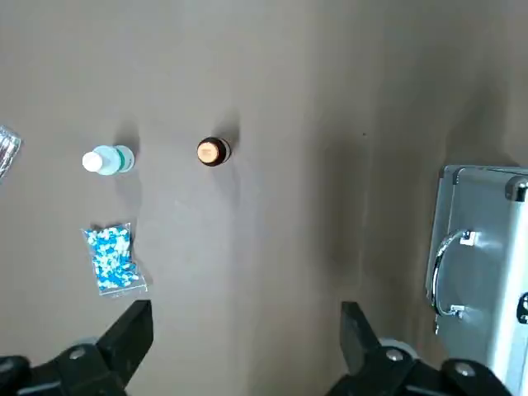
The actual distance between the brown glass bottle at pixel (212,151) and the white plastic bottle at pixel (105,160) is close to 6.4 inches.
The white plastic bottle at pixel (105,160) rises 3.9 inches from the tabletop.
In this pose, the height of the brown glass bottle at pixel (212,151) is 3.7 inches.
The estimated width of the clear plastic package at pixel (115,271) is 3.2 inches.
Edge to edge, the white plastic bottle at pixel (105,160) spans 1.8 inches.
